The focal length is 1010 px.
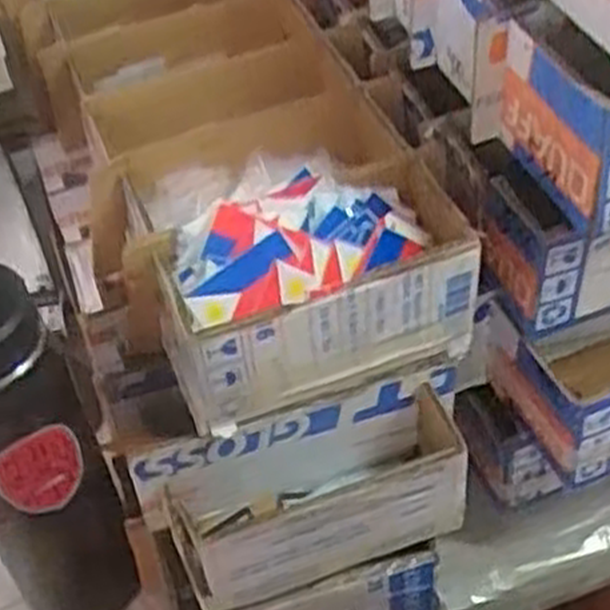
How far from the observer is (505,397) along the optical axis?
23.74 inches

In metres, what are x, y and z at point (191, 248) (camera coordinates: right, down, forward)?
(-0.058, -0.028, 0.519)

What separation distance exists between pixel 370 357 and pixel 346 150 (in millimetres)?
181

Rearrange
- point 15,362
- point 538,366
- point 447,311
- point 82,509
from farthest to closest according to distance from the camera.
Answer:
1. point 82,509
2. point 538,366
3. point 447,311
4. point 15,362

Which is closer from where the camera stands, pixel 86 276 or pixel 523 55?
pixel 523 55

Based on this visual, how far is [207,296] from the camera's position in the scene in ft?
1.652

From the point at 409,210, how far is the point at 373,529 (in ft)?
0.567

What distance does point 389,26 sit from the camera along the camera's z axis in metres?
0.648

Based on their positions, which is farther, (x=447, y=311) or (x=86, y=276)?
(x=86, y=276)

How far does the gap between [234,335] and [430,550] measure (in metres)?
0.185

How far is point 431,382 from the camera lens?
554 mm

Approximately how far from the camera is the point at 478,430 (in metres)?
0.639

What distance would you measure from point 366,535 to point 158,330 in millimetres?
158

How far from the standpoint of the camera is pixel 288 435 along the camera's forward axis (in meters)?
0.549

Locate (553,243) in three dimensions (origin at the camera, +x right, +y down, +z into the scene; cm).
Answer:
(12.3, -3.0, 50.3)

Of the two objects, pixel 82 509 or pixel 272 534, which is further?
pixel 82 509

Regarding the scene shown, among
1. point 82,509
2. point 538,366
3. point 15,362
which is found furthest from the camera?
point 82,509

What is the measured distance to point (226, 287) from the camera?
520 millimetres

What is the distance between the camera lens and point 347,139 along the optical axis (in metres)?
0.642

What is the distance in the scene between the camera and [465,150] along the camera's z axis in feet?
1.819

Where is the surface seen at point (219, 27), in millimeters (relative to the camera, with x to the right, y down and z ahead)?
(-58, -187, 708)

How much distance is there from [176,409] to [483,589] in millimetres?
224

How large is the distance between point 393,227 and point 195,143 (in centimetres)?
14.3
